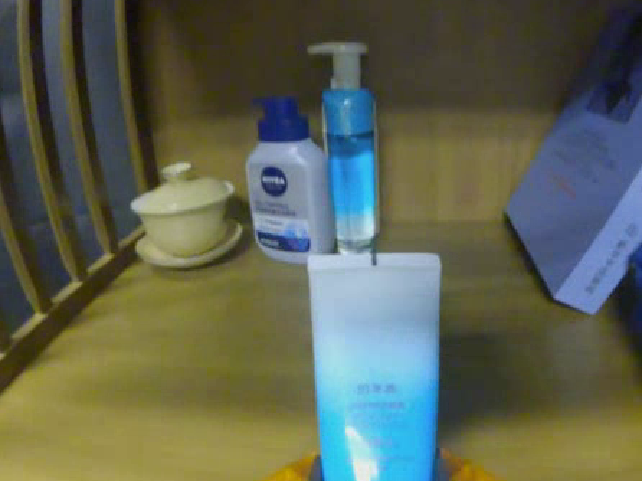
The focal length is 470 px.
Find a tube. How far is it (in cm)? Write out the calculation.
Position in the image: (372, 290)
Edge pixels: (319, 420), (437, 417)
Span in pixels = sqrt((437 - 319)**2 + (420 - 417)**2) = 118 px
True span ~ 3.2 cm
Depth = focal length * true span / span in pixels = 470 * 3.2 / 118 = 12.7 cm
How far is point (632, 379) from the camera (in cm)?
21.1
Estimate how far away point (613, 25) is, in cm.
31.0
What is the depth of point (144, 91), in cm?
35.5
